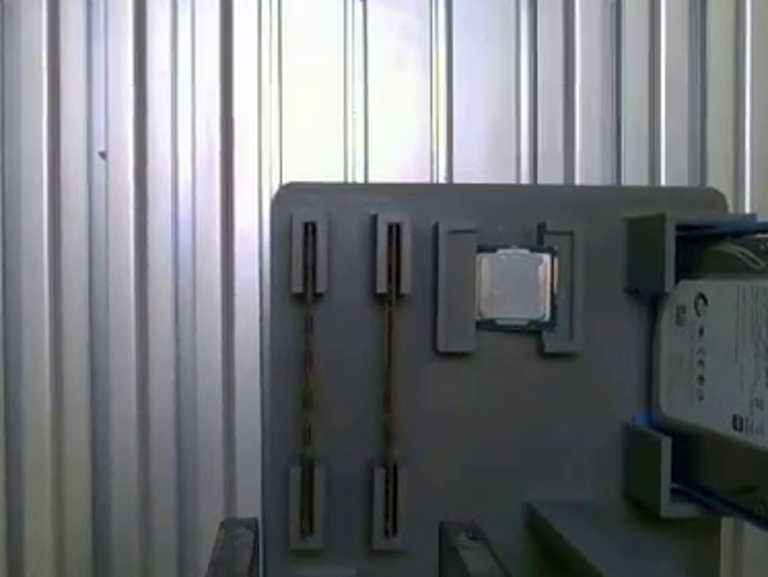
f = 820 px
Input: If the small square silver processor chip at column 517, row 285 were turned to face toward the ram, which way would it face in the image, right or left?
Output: Left
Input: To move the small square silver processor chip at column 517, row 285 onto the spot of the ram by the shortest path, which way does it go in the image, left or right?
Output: Left
